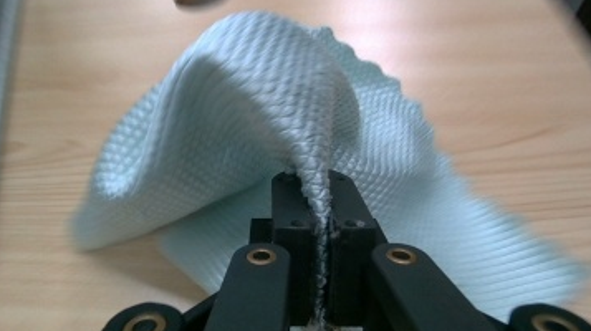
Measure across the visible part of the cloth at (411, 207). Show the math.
True size ~ 18.8 cm
Edge pixels: (128, 113), (574, 261)
Apparent size = sqrt((574 - 128)**2 + (261 - 113)**2) = 470 px
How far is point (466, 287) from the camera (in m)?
0.130
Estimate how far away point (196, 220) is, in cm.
16.5
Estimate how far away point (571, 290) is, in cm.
13.5
